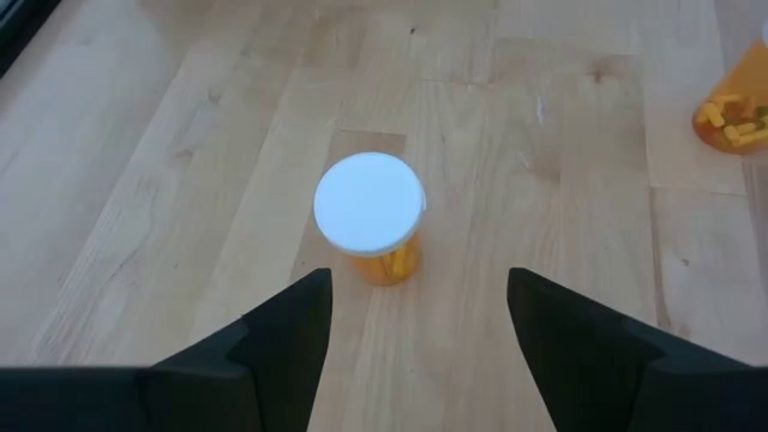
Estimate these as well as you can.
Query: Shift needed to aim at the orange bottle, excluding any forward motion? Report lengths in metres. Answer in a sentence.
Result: Go 0.017 m to the left and 0.003 m up.
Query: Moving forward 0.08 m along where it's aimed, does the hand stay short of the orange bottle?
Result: no
